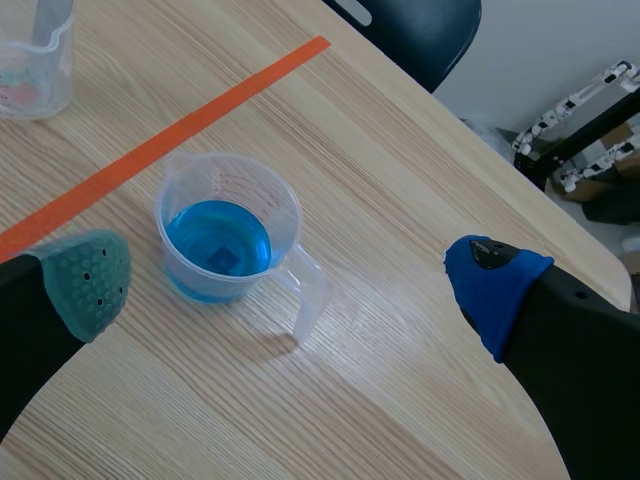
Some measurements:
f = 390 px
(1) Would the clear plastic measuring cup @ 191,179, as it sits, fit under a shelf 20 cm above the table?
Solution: yep
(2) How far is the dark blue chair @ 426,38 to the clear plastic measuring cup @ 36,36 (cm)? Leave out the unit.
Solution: 50.8
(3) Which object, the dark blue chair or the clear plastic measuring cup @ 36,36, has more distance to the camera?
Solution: dark blue chair
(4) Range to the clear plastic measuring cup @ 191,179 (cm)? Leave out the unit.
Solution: 27.0
